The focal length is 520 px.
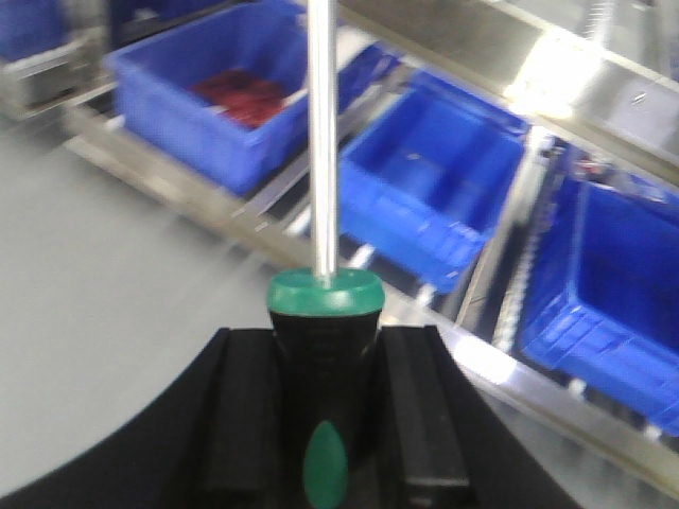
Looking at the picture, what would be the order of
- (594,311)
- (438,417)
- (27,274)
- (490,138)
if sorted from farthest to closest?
(490,138) > (27,274) > (594,311) > (438,417)

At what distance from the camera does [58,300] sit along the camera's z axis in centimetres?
101.0

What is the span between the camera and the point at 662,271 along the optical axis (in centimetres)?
122.6

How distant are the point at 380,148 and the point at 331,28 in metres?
1.19

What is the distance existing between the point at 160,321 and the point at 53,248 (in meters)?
0.27

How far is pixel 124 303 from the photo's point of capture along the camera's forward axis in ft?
3.36

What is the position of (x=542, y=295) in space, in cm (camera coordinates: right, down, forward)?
(42.3, 12.6, 103.8)

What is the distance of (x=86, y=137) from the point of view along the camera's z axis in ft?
3.84

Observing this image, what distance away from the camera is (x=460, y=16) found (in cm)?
58.1

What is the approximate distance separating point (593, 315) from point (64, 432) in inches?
36.64

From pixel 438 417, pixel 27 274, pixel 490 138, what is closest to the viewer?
pixel 438 417

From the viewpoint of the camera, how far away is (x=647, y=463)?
961 millimetres

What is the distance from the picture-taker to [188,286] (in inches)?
41.94

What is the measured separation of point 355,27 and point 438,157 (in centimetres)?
78.3

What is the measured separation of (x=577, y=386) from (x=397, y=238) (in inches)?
17.40

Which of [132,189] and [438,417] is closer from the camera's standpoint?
[438,417]

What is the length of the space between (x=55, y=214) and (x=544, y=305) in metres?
1.01

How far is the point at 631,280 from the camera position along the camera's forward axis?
1228mm

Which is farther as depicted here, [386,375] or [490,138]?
[490,138]

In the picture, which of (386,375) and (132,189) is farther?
(132,189)

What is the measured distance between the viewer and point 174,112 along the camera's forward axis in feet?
3.37

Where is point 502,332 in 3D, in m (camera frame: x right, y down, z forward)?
(0.343, 0.200, 1.036)

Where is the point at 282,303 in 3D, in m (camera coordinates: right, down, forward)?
(-0.009, 0.014, 0.102)
